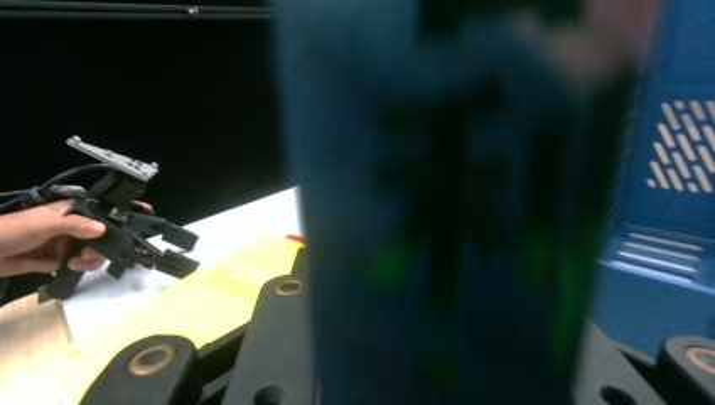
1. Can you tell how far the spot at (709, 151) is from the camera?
339 mm
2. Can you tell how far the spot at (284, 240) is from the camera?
399 mm
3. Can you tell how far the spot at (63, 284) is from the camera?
379 mm
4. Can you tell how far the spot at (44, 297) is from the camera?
414 mm
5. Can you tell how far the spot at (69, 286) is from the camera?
384 mm
